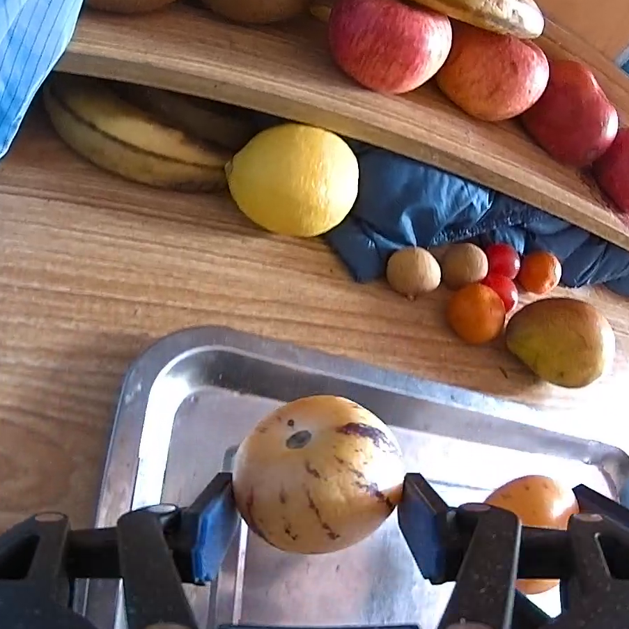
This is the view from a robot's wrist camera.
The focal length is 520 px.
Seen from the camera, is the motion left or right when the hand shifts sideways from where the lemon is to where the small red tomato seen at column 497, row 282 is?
right

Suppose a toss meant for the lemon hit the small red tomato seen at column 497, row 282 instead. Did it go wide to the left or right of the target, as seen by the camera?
right

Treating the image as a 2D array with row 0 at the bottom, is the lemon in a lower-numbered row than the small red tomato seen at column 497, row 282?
no

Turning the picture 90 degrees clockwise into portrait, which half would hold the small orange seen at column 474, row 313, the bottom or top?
bottom

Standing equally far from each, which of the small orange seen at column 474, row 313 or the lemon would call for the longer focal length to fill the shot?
the small orange

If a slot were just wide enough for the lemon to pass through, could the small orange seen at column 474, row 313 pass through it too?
yes

